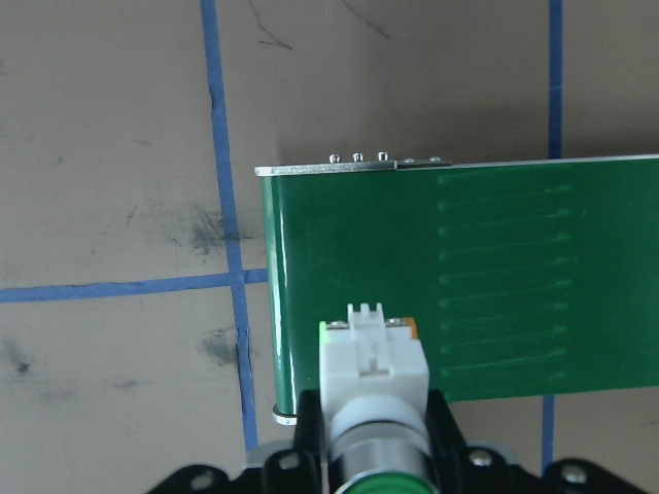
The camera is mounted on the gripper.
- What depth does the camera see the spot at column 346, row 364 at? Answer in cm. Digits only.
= 12.6
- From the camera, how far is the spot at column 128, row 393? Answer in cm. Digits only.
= 36.1
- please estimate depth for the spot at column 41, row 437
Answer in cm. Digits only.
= 36.3
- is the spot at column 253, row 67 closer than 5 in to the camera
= no
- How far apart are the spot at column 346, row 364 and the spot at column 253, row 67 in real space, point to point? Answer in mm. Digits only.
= 261
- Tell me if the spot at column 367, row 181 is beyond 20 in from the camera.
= no
